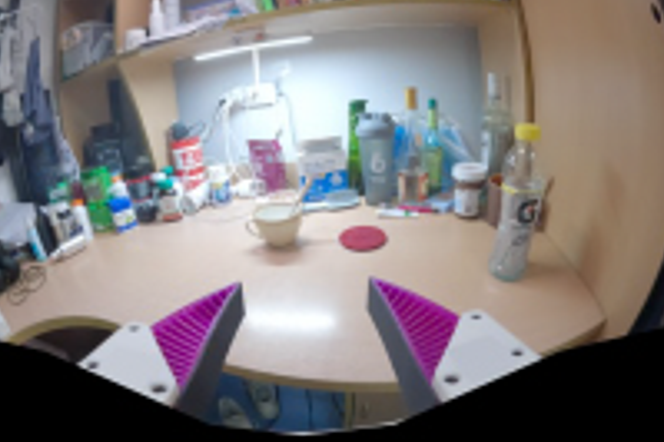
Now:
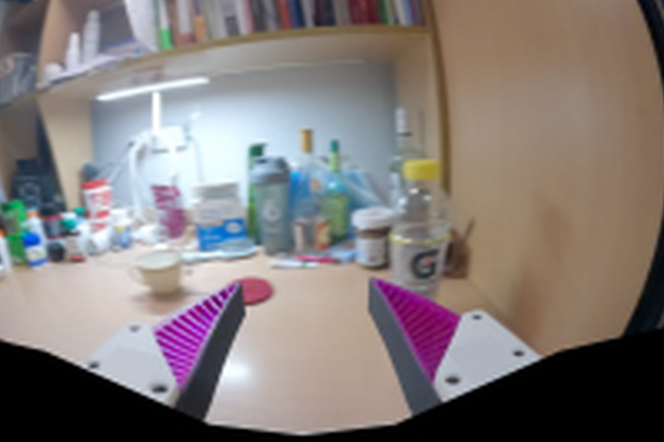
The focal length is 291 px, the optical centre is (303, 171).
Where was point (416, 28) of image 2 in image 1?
[503, 1]
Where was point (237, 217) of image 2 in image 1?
[340, 170]
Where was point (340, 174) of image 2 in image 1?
[437, 130]
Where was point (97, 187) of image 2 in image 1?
[189, 146]
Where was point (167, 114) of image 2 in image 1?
[262, 72]
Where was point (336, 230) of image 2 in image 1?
[433, 183]
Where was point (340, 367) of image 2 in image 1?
[459, 301]
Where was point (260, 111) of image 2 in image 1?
[352, 68]
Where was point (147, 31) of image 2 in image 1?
out of view
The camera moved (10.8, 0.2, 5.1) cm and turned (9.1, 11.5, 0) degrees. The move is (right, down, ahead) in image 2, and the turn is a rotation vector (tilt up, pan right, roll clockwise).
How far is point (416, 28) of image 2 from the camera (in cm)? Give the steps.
Same point in image 1: (503, 1)
Lens distortion: too large to triangulate
Depth by eye ≈ 49.9 cm
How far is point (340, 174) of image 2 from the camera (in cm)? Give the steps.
Same point in image 1: (437, 130)
Lens distortion: too large to triangulate
Depth by eye ≈ 68.5 cm
